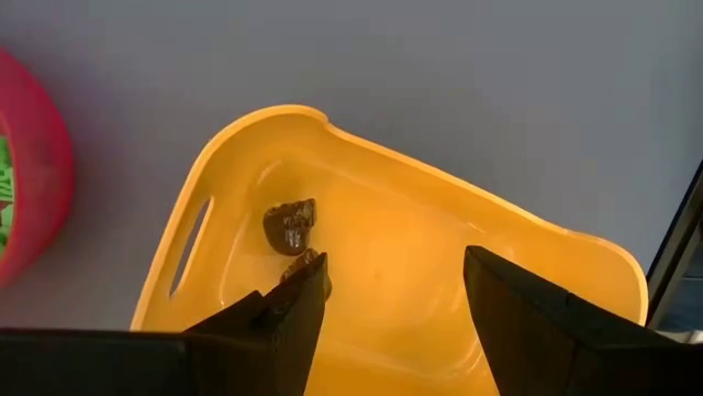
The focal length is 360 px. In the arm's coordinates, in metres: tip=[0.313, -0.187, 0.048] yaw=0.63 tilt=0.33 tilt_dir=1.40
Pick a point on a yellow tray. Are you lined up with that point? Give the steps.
Yellow tray: pixel (403, 215)
Going straight down, the gripper lands at: (350, 231)
Gap right in the picture ≈ 0.025 m
Gap up in the picture ≈ 0.007 m
Picture right, in the arm's axes = (cos(yaw), sin(yaw)) = (cos(0.63), sin(0.63)) = (0.808, 0.589)
Picture up, in the arm's axes = (-sin(yaw), cos(yaw)) = (-0.589, 0.808)
Move = gap right × picture right + gap up × picture up = 0.025 × (0.808, 0.589) + 0.007 × (-0.589, 0.808) = (0.016, 0.020) m
New position = tip + move = (0.313, -0.187) + (0.016, 0.020) = (0.329, -0.167) m
Distance to move = √(0.016² + 0.020²) = 0.026 m
Lined up (within 0.02 m)? 0.026 ≥ 0.02, so no
